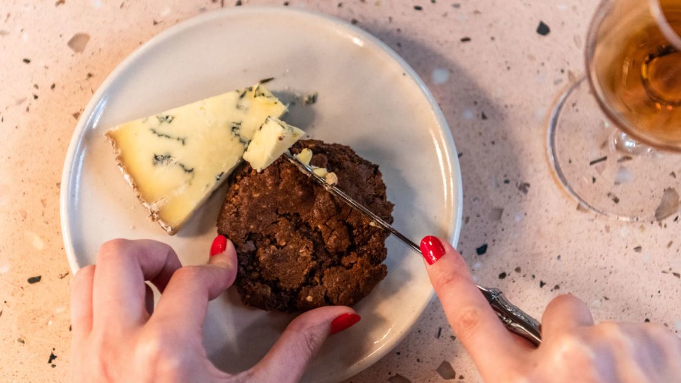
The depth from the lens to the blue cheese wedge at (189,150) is 31.8 cm.
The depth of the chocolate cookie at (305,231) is 31.7 cm.
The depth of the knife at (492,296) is 28.5 cm.
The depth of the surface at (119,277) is 27.1 cm.
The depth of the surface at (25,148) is 34.8 cm.
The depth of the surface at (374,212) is 31.6 cm.
